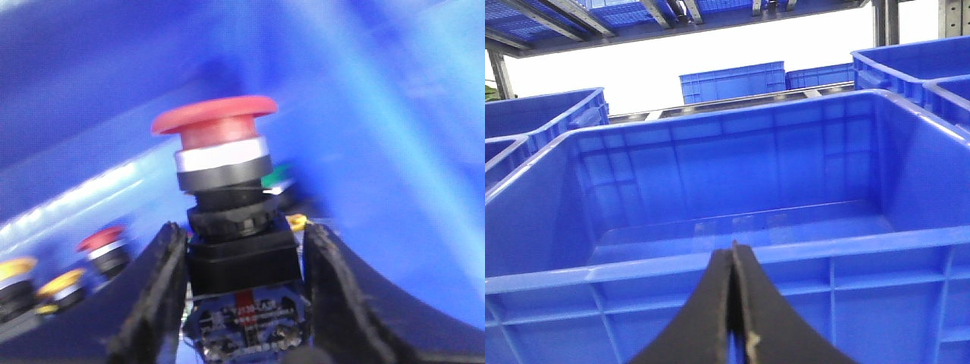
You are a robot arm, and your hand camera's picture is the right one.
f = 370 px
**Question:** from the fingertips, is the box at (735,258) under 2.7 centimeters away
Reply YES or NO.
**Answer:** YES

